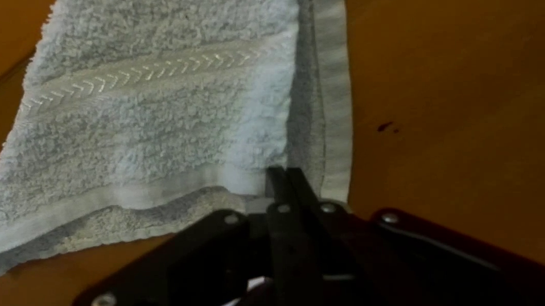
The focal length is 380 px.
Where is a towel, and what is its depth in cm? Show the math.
Position in the image: (187, 77)
Endpoints: (16, 117), (349, 117)
Span in the image = 349 - 16 = 333 px
Real span ≈ 16.7 cm
Distance = focal length × real span / span in the image = 380 × 16.7 / 333 = 19.1 cm
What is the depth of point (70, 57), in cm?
17.6
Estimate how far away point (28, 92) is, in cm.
18.2
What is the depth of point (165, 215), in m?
0.22
